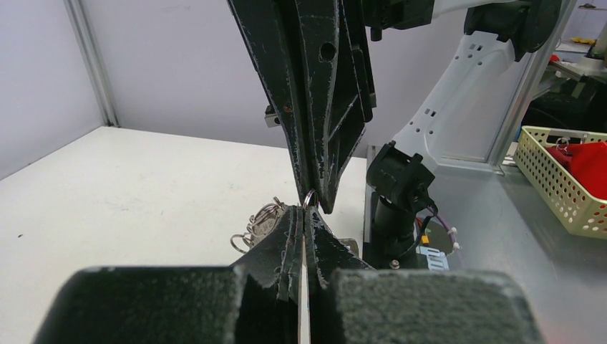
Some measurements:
Query: Estimate the true distance between the point at <487, 303> and the point at <237, 205>.
Result: About 54.8 centimetres, straight-line.
Query: depth from camera for the point at <356, 210>
Result: About 57.4 centimetres.
Query: What's the as-the-crow-flies distance from the point at <88, 24> to the point at <160, 217>?
Result: roughly 55.7 centimetres
Query: the depth at the point at <487, 303>?
Result: Roughly 3.1 centimetres.
Query: Is the distance from the camera to the point at <435, 94> greater than the distance to the point at <160, 217>? (Y/N)
Result: N.
Query: Say which is nearer to the lens: the point at <241, 236> or the point at <237, 205>.
Result: That's the point at <241, 236>.
Query: Please compute the straight-line distance between the point at <241, 236> and the point at <356, 210>.
Result: About 21.4 centimetres, straight-line.
